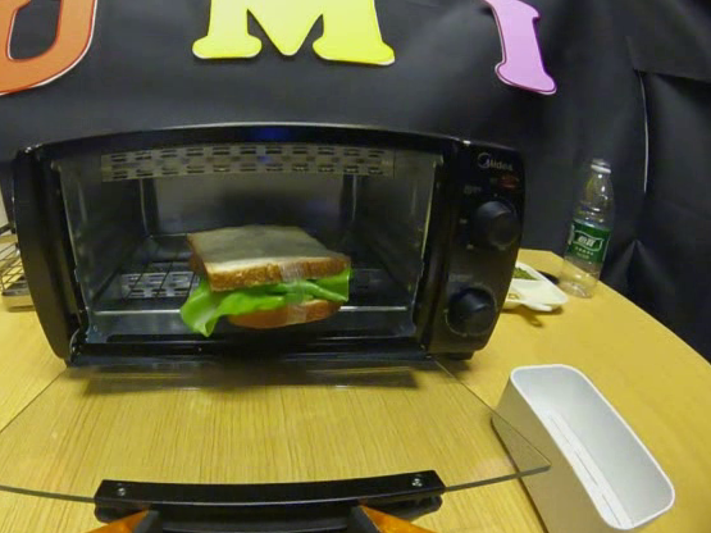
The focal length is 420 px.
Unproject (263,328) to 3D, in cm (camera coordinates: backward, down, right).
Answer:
(-25.4, 4.5, -5.9)

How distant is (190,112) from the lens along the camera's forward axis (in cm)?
54.0

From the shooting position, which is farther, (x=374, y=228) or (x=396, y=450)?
(x=374, y=228)

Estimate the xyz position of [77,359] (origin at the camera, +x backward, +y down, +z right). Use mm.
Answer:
(-216, 63, -181)

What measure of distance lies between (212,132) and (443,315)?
19.6cm

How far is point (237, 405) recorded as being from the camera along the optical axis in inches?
9.27

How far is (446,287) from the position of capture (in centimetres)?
27.0

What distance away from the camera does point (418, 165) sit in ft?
0.896

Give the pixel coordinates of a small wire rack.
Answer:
(5, 260)

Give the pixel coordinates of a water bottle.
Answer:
[586, 228]

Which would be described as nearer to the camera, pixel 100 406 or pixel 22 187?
pixel 22 187

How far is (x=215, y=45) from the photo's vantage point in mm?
528

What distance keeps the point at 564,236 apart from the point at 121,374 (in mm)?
862

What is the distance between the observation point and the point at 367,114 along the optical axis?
0.621 m

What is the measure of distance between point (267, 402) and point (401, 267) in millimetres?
147

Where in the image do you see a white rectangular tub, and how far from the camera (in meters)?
[586,461], 0.204 meters

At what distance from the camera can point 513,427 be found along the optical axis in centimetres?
21.8

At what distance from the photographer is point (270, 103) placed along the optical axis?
0.575 metres

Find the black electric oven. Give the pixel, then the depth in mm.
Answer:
[265, 237], 291 mm

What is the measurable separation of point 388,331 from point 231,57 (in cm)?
53.4

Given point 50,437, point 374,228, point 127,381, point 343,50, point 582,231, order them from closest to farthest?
point 50,437
point 127,381
point 374,228
point 582,231
point 343,50
